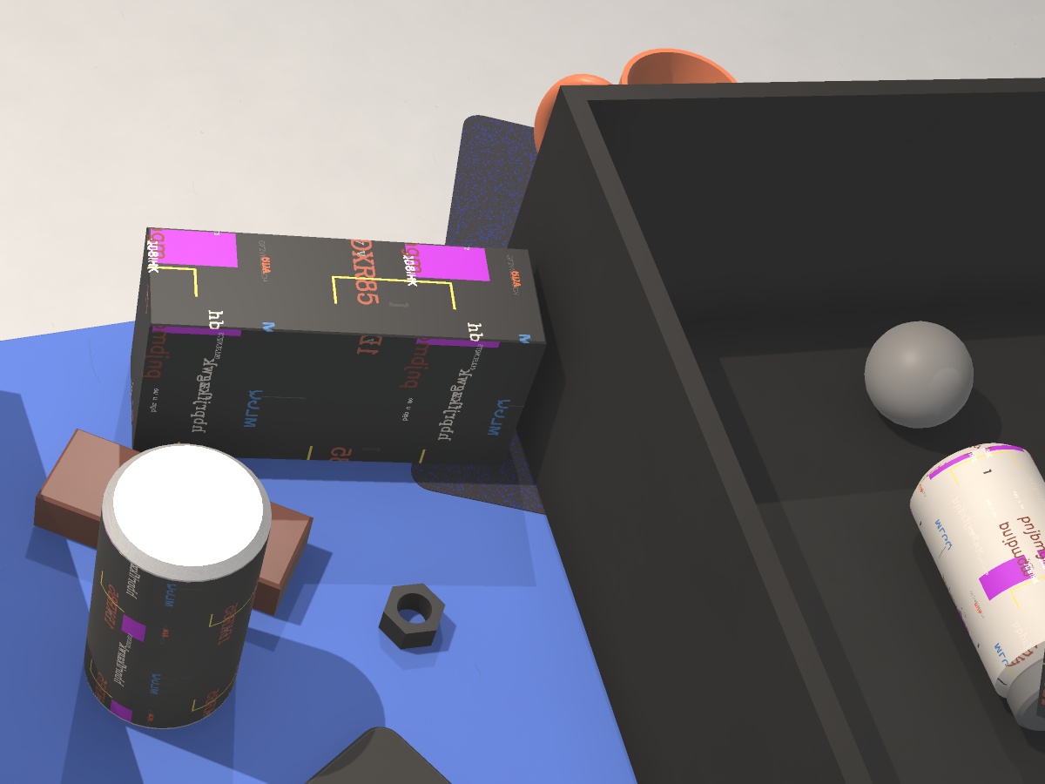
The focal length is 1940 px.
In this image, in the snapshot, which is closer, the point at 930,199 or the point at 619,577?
the point at 619,577

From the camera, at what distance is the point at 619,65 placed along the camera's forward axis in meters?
2.19

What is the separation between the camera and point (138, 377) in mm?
900

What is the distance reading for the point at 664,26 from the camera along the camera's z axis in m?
2.25

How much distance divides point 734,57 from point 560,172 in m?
1.39

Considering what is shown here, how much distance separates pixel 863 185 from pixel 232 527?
410mm

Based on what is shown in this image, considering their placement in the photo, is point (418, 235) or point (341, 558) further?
point (418, 235)

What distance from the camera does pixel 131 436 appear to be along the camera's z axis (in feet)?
3.03

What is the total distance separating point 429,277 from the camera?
904 millimetres

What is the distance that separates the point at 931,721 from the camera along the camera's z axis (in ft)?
3.03

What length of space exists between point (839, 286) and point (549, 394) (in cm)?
21.4

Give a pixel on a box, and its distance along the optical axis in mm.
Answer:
(333, 348), 876 mm

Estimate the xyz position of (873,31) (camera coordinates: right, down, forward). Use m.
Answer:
(0.424, -0.435, 2.341)

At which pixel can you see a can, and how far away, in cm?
[174, 584], 74.3 cm

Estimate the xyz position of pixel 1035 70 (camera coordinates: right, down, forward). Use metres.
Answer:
(0.627, -0.393, 2.369)

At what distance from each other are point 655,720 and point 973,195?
36.1cm

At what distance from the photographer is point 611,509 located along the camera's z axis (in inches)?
34.39

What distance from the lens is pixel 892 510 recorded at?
39.48 inches

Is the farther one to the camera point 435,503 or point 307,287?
point 435,503
